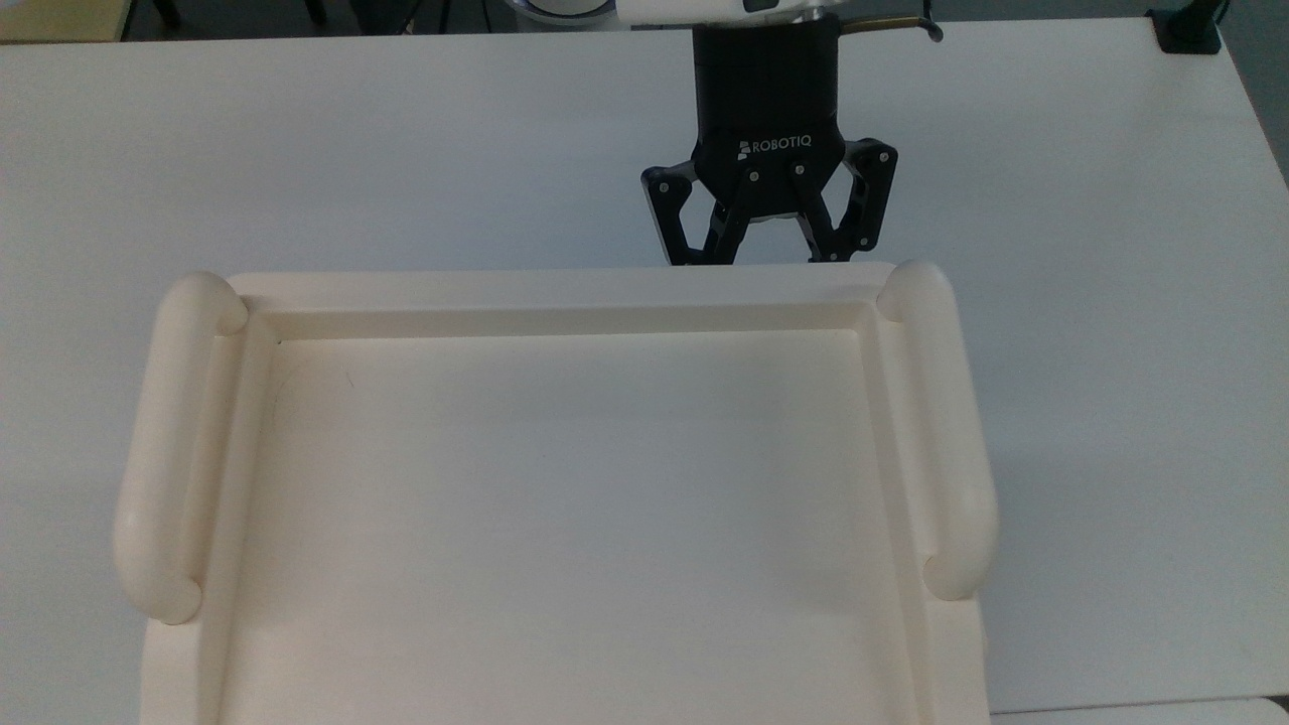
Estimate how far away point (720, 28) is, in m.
0.479
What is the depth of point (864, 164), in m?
0.498
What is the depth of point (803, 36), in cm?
43.5
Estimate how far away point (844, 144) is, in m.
0.487
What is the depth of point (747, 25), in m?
0.488
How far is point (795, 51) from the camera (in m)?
0.437
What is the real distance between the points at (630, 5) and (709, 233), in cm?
14.3
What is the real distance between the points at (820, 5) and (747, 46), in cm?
4.6
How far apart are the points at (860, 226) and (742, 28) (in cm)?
12.6
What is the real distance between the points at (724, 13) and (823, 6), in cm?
5.1
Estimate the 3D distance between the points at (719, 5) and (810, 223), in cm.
14.7
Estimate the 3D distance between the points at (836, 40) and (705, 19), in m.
0.068
